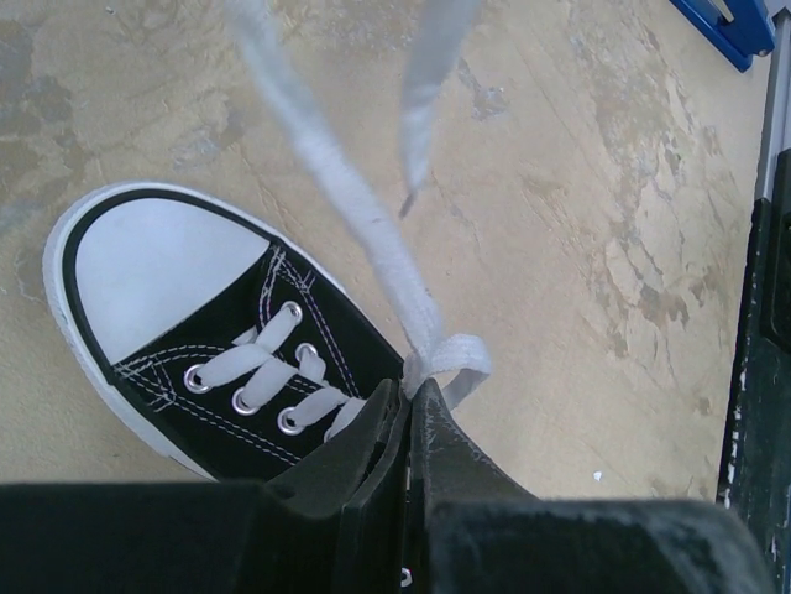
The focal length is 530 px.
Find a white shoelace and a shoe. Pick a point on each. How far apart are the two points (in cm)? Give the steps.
White shoelace: pixel (317, 139), depth ≈ 26.3 cm
Shoe: pixel (236, 359), depth ≈ 17.6 cm
Gap in the image plane ≈ 10.0 cm
Depth gap = 26.3 - 17.6 = 8.7 cm
Total distance = sqrt(gap in the image plane^2 + depth gap^2) = sqrt(10.0^2 + 8.7^2) = 13.3 cm
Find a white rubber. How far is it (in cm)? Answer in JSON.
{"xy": [131, 417], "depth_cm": 17.4}
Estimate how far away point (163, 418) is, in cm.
17.0
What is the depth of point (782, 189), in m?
0.456
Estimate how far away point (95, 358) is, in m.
0.165
